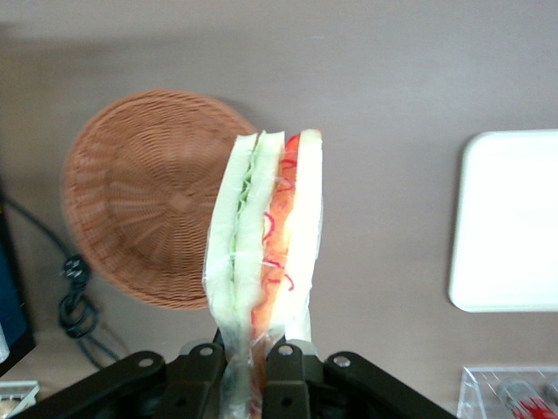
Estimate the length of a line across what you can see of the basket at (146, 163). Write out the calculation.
Physical span ≈ 28.2 cm
Edges: (120, 289), (176, 90)
Span in the image = sqrt((176 - 120)^2 + (289 - 90)^2) = 207 px
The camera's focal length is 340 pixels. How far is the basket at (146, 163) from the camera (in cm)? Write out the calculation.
Depth = focal length * physical span / span in the image = 340 * 28.2 / 207 = 46.3 cm
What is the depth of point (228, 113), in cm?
40.1
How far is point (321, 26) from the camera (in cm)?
42.5
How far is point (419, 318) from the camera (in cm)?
53.0
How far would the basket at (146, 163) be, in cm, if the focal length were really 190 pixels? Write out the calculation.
Depth = focal length * physical span / span in the image = 190 * 28.2 / 207 = 25.9 cm
